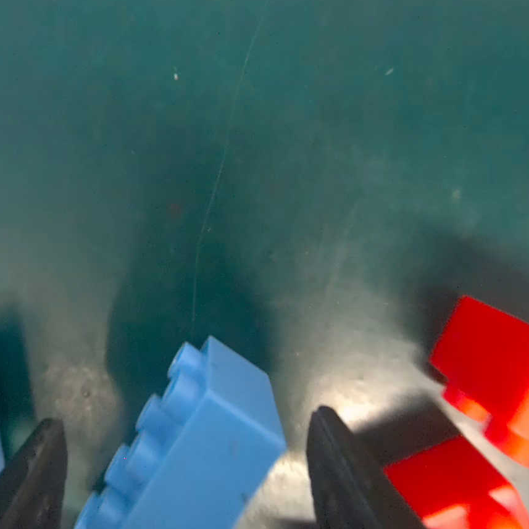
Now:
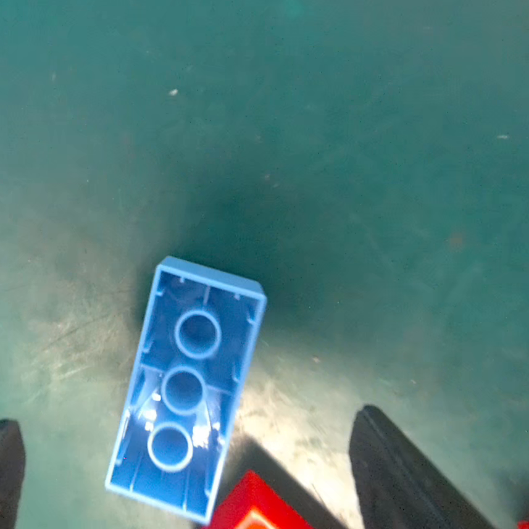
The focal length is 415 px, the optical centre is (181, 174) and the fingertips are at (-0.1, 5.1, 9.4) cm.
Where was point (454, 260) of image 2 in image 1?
[181, 230]
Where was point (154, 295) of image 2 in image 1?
out of view
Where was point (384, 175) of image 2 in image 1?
[77, 167]
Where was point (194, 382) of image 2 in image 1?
out of view
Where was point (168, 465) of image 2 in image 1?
out of view
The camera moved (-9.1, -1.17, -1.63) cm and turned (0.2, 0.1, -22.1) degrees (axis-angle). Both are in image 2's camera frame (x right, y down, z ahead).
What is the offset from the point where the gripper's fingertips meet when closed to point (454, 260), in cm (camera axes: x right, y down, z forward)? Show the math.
Same point in image 1: (181, 230)
Lens distortion: small
Corrected for the turn = (181, 230) rotated by (-0.2, -0.1, 22.1) degrees = (159, 227)
Disparity in x = 159 - 454 = -295 px
Pixels from centre = 159 - 181 = -22 px
Depth = (focal length × move right - pixels from centre × move ahead) / disparity = (415 × (-9.1) - (-22) × (-1.63)) / (-295) = (-3776.5 - 35.86) / (-295) = -3812.36 / (-295) = 12.9 cm
Right of the camera ≈ 8.5 cm
Down from the camera ≈ 2.5 cm
Offset = (right, down, depth) - fingertips = (8.5, 2.5, 12.9) - (-0.1, 5.1, 9.4) = (8.6, -2.6, 3.5) cm
Between the fingers? no
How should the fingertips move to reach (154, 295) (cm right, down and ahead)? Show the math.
Same point in image 1: out of view, so can't triangulate
Estimated depth ≈ 11.9 cm
Right of the camera ≈ -0.8 cm
Down from the camera ≈ 3.2 cm
Offset = (right, down, depth) - fingertips = (-0.8, 3.2, 11.9) - (-0.1, 5.1, 9.4) = (-0.7, -1.9, 2.5) cm
Between the fingers? no
